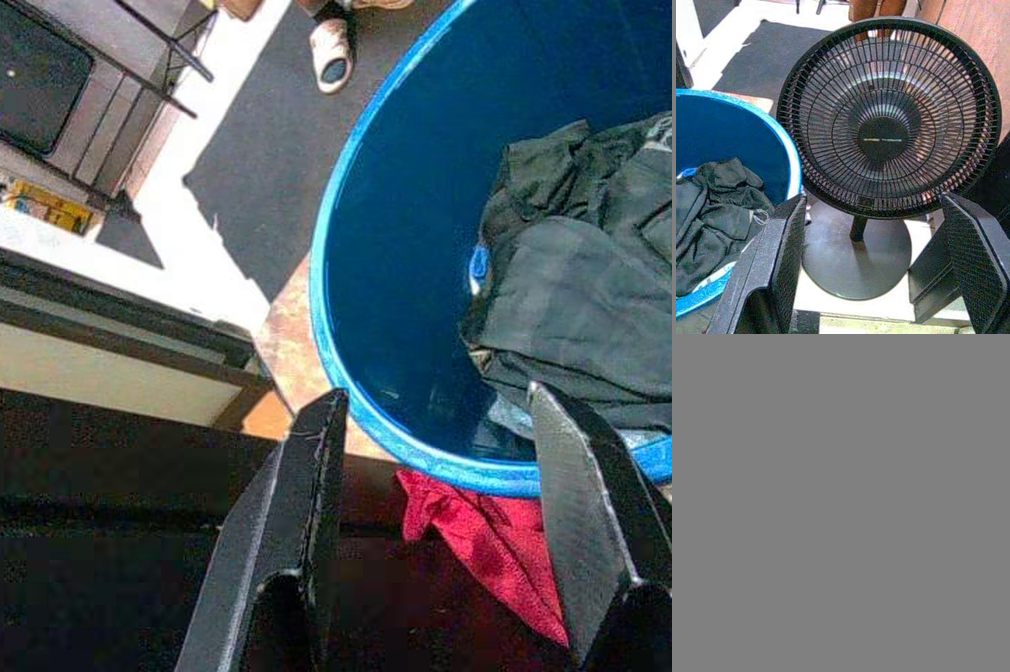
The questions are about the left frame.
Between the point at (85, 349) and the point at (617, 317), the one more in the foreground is the point at (617, 317).
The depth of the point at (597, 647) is 7.0 cm.
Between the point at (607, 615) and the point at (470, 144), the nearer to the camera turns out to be the point at (607, 615).
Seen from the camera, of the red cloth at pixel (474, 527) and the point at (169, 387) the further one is the point at (169, 387).
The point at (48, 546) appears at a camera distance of 26.8 cm.
